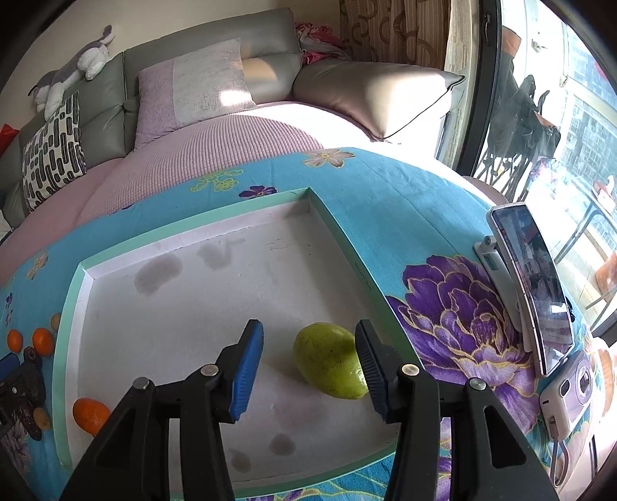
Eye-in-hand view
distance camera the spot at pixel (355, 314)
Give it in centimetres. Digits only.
17.3
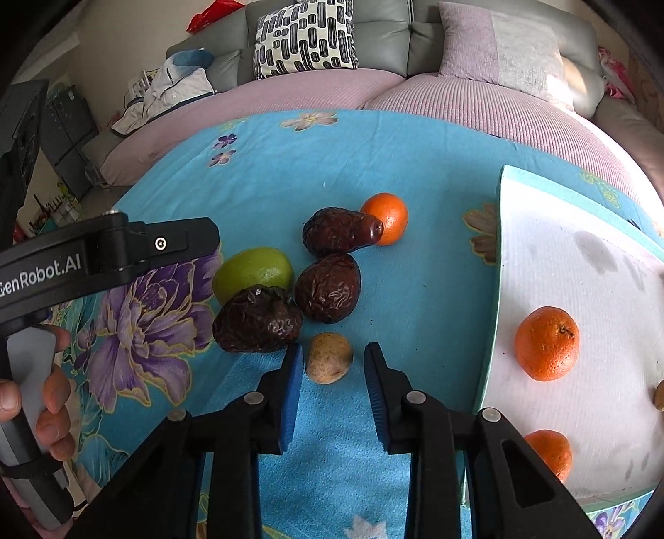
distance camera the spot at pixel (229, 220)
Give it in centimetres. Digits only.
21.6
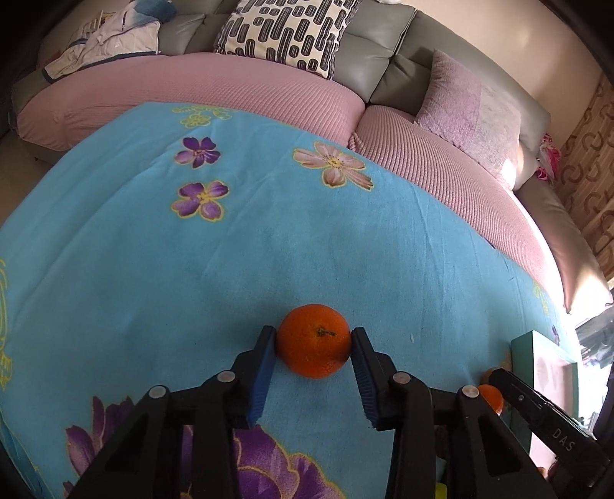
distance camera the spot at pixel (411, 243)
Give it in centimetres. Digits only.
20.4
